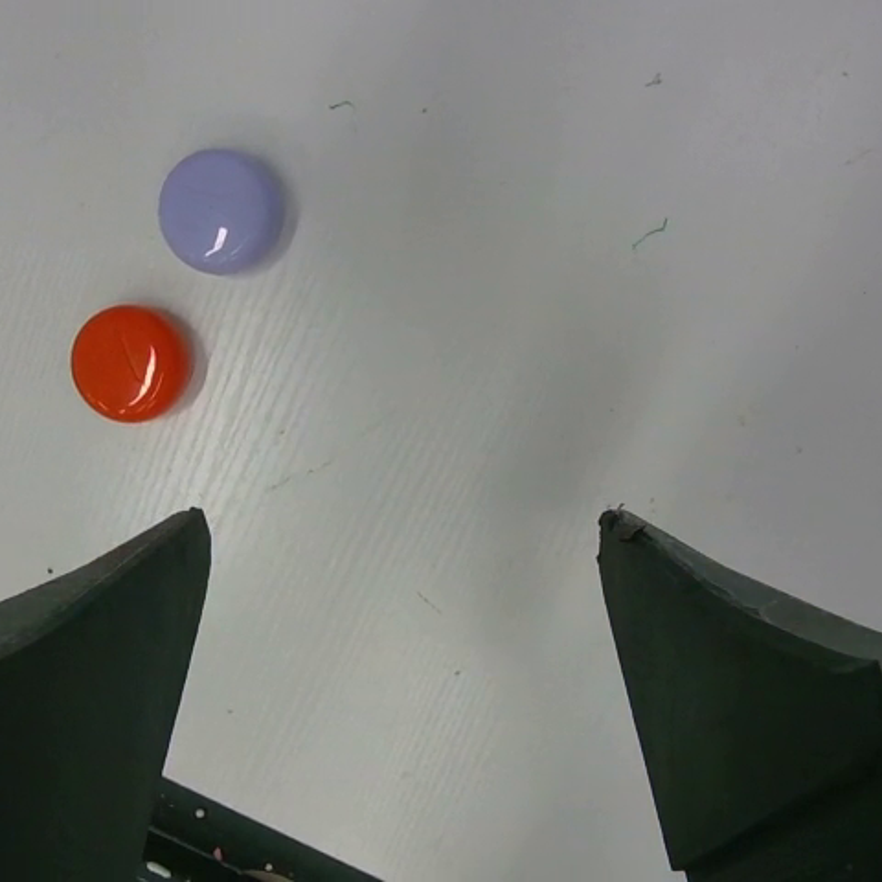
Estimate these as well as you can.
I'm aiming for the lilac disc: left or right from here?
Left.
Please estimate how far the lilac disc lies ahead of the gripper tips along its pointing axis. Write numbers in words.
Seventeen centimetres.
